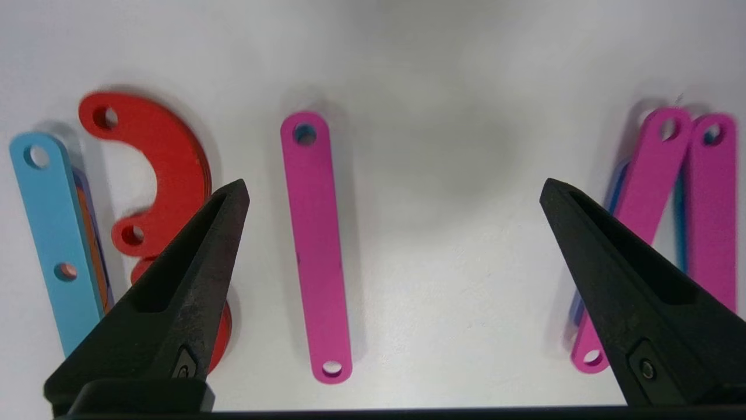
| the lone pink bar width (real) | 2 cm. |
